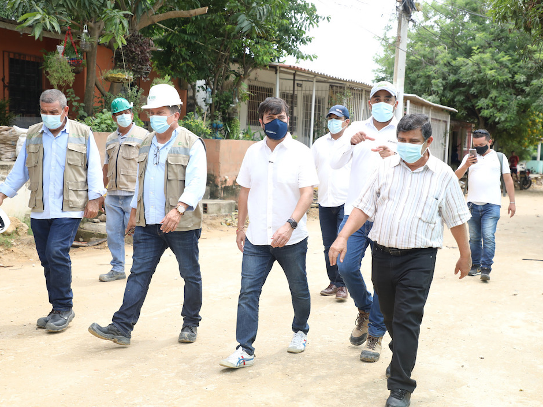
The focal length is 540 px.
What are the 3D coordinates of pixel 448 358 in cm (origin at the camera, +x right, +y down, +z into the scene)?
(140, 122, 427)

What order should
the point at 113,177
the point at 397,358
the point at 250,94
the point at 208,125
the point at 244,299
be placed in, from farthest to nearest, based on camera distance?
1. the point at 250,94
2. the point at 208,125
3. the point at 113,177
4. the point at 244,299
5. the point at 397,358

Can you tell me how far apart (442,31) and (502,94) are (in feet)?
17.9

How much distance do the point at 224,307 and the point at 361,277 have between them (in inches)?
68.2

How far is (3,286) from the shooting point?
6207 mm

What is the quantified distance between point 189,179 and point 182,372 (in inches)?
57.3

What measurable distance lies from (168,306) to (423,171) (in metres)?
3.12

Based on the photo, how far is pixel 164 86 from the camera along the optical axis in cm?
437

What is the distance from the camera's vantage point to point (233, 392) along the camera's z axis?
3543mm

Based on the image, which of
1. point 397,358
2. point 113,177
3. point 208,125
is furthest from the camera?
point 208,125

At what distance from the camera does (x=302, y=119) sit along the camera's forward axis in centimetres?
1732

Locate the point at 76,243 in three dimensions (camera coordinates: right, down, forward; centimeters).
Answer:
(-310, 63, 868)

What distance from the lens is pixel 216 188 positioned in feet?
39.5

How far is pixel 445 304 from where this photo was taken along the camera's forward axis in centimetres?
581

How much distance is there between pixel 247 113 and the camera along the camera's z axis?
16465 mm

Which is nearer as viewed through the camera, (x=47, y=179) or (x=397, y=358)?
(x=397, y=358)

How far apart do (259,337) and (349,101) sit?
45.5ft

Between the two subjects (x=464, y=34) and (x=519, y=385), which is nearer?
(x=519, y=385)

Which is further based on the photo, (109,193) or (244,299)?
(109,193)

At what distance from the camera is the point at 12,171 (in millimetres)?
4868

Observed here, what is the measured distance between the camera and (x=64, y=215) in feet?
15.4

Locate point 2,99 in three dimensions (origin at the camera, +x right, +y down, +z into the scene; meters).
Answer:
(-5.79, -2.25, 11.75)

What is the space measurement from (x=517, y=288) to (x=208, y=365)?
4.36m
